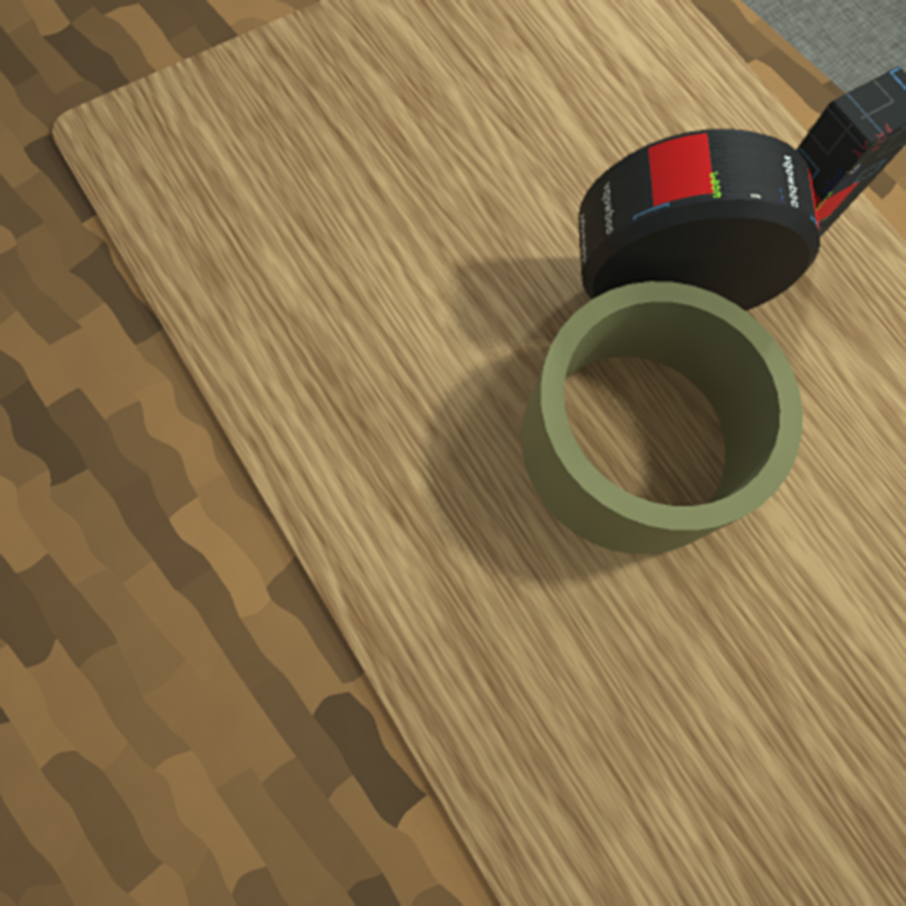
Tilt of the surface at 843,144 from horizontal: 90°
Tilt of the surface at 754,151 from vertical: 82°
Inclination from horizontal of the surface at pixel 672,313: 90°
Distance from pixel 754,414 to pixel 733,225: 3 in
